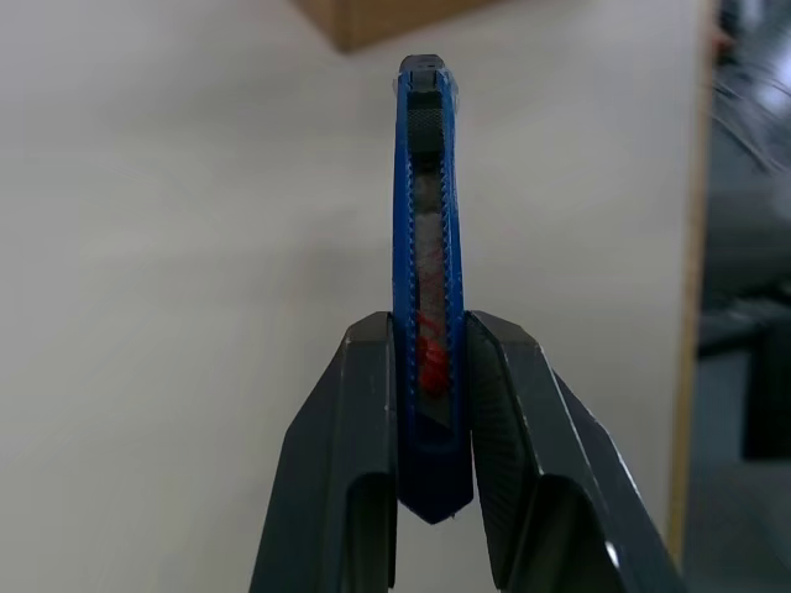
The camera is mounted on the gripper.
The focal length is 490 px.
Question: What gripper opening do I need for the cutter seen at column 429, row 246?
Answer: It measures about 13 millimeters.

